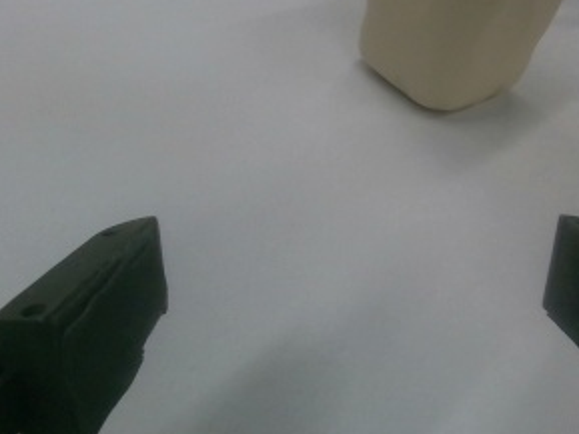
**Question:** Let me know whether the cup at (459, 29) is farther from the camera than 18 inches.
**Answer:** No

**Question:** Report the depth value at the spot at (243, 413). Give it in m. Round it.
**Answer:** 0.13 meters

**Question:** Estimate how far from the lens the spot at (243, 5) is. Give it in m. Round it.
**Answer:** 0.31 meters

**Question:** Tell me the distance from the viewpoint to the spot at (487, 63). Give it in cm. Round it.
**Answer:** 22 centimeters

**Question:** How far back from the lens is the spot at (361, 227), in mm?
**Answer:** 184 millimeters

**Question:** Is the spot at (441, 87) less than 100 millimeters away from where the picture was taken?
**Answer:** No

